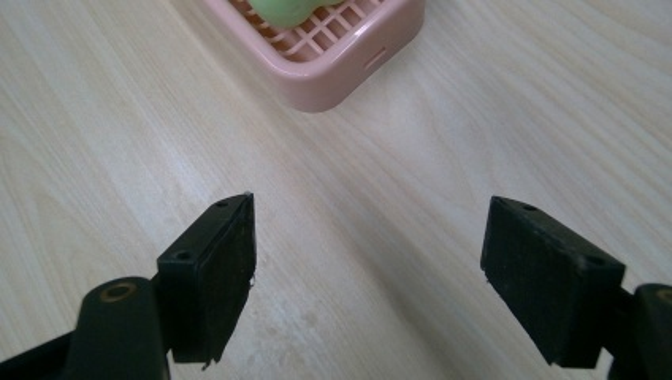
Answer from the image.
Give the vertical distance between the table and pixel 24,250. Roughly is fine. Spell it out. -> zero millimetres
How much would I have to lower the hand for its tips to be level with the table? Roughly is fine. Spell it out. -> fifty millimetres
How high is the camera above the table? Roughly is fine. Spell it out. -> one hundred sixty-three millimetres
